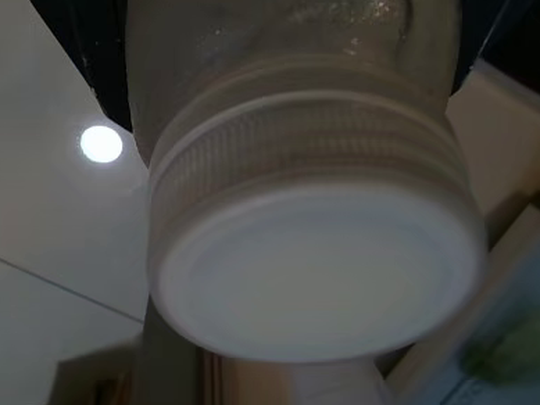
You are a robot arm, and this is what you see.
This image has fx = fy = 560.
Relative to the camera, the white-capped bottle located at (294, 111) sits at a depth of 5.6 cm.
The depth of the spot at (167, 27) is 6.3 cm.
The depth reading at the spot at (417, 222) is 5.9 cm.
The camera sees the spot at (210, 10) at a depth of 6.1 cm.
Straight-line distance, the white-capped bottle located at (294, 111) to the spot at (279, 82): 0.4 cm.
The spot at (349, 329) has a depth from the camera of 7.3 cm.
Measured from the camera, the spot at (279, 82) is 5.7 cm away.
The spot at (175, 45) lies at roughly 6.2 cm from the camera.
